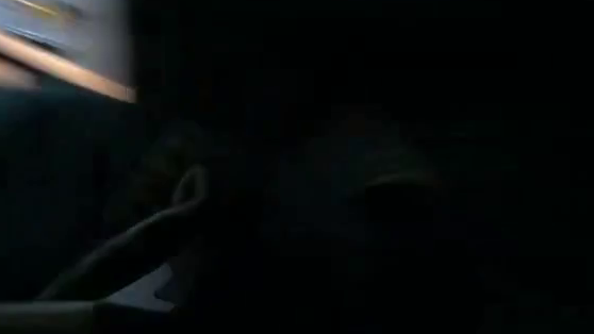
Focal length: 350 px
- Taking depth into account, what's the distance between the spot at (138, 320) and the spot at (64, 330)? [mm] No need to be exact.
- 10 mm
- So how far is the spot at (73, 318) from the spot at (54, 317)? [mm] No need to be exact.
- 2 mm
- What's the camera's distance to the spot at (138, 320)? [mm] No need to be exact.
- 42 mm
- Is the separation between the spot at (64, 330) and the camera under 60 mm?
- yes
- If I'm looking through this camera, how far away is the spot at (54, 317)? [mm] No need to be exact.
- 33 mm
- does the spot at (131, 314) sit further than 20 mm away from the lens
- yes
